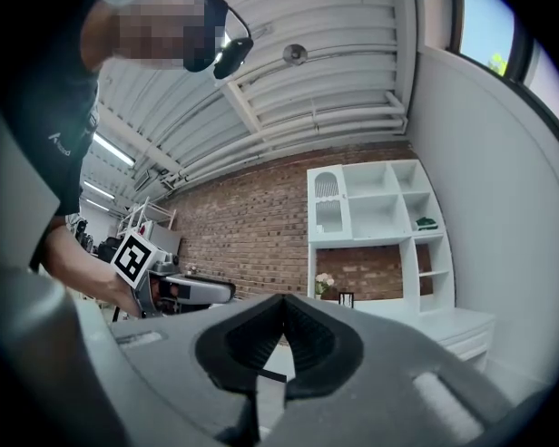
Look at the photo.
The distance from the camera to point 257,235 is 1.5 m.
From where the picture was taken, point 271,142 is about 1.6 m away.
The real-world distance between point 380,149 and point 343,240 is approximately 1.4 m.
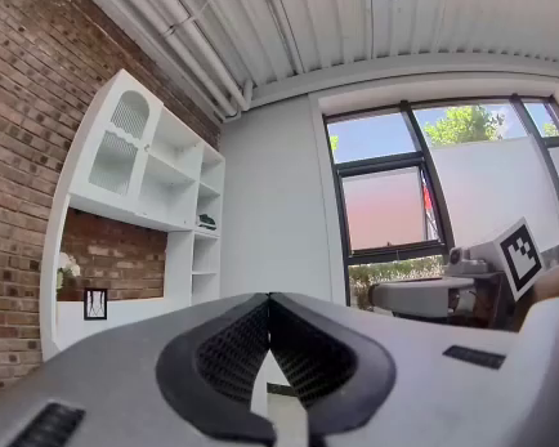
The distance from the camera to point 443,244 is 1.4 m.
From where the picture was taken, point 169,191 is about 1.2 m away.
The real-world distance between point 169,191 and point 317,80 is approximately 1.8 m.
